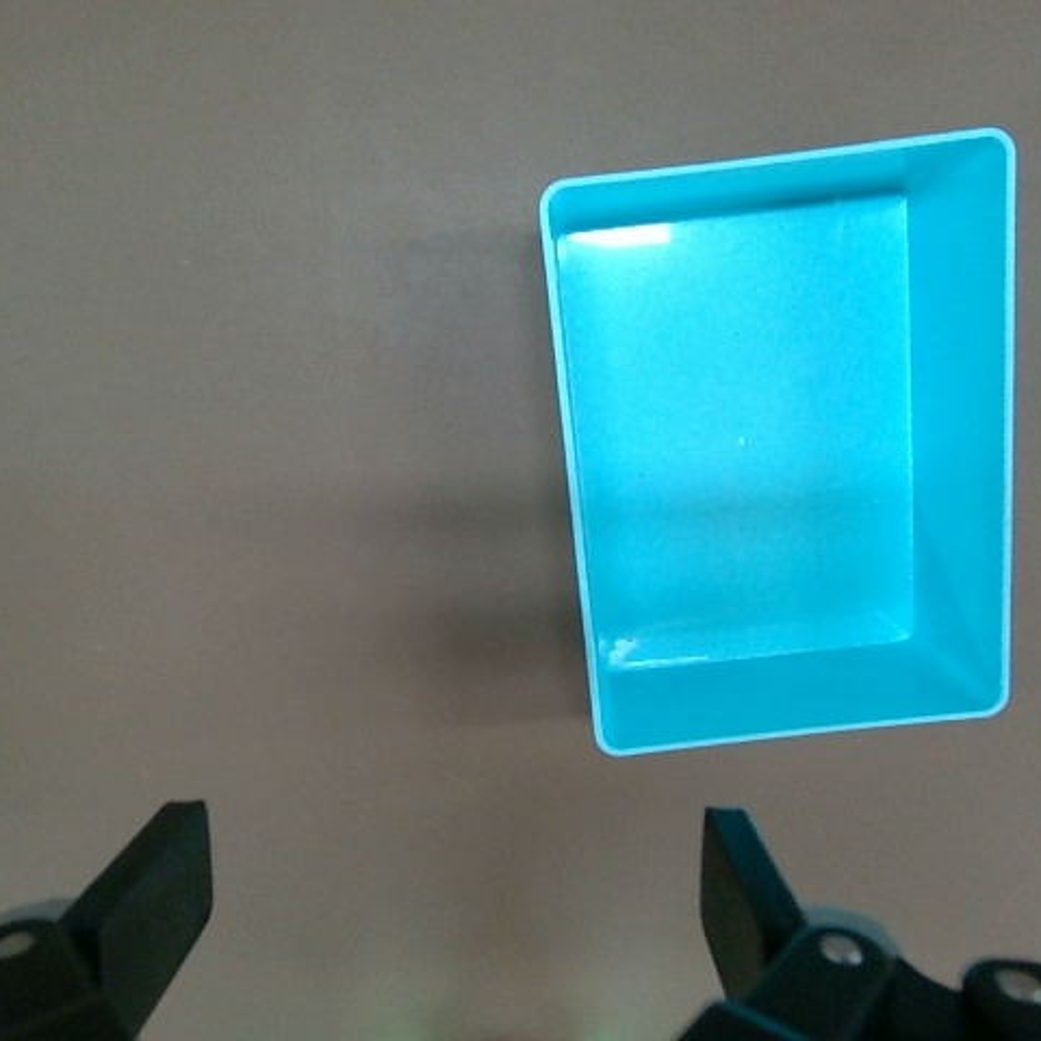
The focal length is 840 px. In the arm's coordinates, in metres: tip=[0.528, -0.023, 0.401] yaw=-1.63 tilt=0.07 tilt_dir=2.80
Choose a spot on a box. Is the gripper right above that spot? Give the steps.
Box: at (959, 434)
Spot straight below the gripper: (509, 502)
Error right in the picture ≈ 0.267 m
Error up in the picture ≈ 0.048 m
Picture right, in the arm's axes = (cos(yaw), sin(yaw)) = (cos(-1.63), sin(-1.63)) = (-0.059, -0.998)
Picture up, in the arm's axes = (-sin(yaw), cos(yaw)) = (0.998, -0.059)
Move = error right × picture right + error up × picture up = 0.267 × (-0.059, -0.998) + 0.048 × (0.998, -0.059) = (0.032, -0.269) m
New position = tip + move = (0.528, -0.023) + (0.032, -0.269) = (0.560, -0.292) m
Length of the move = √(0.032² + (-0.269)²) = 0.271 m
Lined up (within 0.02 m)? 0.271 ≥ 0.02, so no
